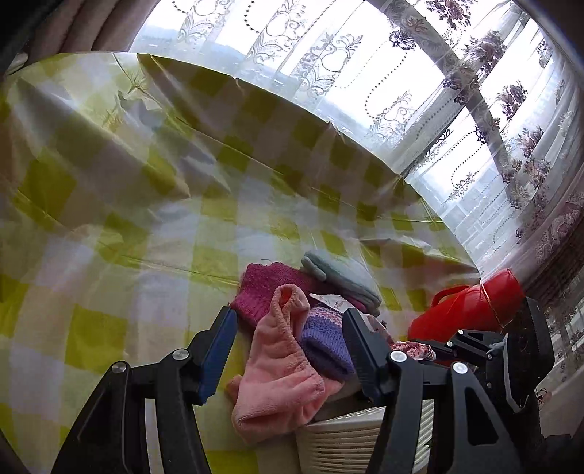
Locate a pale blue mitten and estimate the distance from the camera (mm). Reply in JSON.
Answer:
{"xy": [343, 273], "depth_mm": 275}

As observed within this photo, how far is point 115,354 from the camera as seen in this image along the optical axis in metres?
0.130

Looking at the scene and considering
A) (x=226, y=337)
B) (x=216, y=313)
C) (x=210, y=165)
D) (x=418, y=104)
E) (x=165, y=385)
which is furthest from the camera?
(x=418, y=104)

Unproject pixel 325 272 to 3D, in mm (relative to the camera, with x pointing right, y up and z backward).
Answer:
(46, -27, -276)

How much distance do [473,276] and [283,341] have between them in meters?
0.527

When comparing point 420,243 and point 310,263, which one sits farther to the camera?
point 420,243

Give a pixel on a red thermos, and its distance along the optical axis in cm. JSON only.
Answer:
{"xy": [471, 310], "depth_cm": 26.6}

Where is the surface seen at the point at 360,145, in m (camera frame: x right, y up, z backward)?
(0.173, 0.253, -0.481)

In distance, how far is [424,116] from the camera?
17.32 inches

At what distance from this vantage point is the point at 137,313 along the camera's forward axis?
166 mm

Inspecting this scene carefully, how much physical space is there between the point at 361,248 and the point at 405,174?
361mm

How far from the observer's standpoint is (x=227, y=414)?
15.0 cm

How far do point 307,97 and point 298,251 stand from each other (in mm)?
352

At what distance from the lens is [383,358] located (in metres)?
0.078

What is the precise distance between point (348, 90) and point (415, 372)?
551mm

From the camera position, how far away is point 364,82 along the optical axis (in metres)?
0.395

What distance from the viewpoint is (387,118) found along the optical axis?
0.466m

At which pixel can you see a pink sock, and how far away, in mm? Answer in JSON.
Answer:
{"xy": [281, 372], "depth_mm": 163}

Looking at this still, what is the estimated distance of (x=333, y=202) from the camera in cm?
48.6
